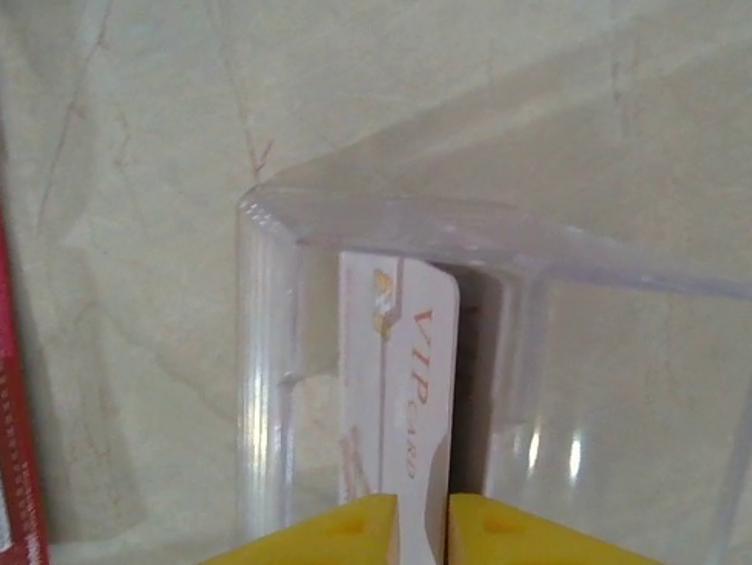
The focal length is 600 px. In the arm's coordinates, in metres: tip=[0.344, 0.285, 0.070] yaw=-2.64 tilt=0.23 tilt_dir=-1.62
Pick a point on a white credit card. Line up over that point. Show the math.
White credit card: pixel (399, 304)
Going straight down, the gripper lands at: (424, 527)
Offset right in the picture ≈ -0.001 m
Offset up in the picture ≈ 0.033 m
Picture right, in the arm's axes = (cos(yaw), sin(yaw)) = (cos(-2.64), sin(-2.64)) = (-0.877, -0.481)
Picture up, in the arm's axes = (-sin(yaw), cos(yaw)) = (0.481, -0.877)
Move = offset right × picture right + offset up × picture up = -0.001 × (-0.877, -0.481) + 0.033 × (0.481, -0.877) = (0.017, -0.028) m
Goal = tip + move = (0.344, 0.285) + (0.017, -0.028) = (0.361, 0.257) m
Distance to move = √(0.017² + (-0.028)²) = 0.033 m
Lined up already (within 0.02 m)? 0.033 ≥ 0.02, so no
